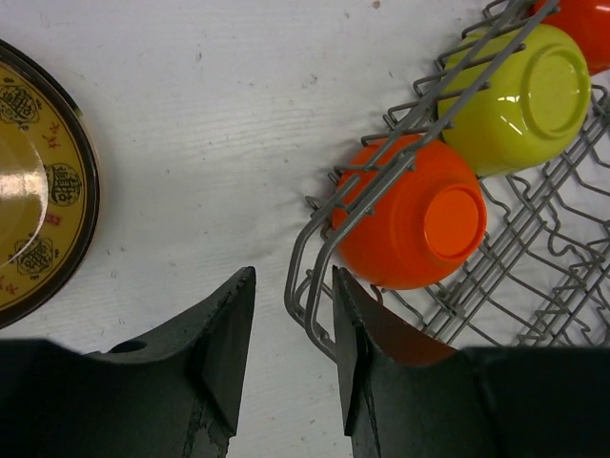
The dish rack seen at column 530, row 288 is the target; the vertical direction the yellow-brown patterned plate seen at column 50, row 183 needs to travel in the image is down.
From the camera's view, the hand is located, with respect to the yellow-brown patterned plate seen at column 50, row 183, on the right.
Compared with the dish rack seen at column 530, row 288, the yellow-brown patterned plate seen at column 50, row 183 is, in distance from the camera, closer.
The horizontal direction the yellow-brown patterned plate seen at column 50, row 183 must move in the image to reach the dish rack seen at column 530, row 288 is right.
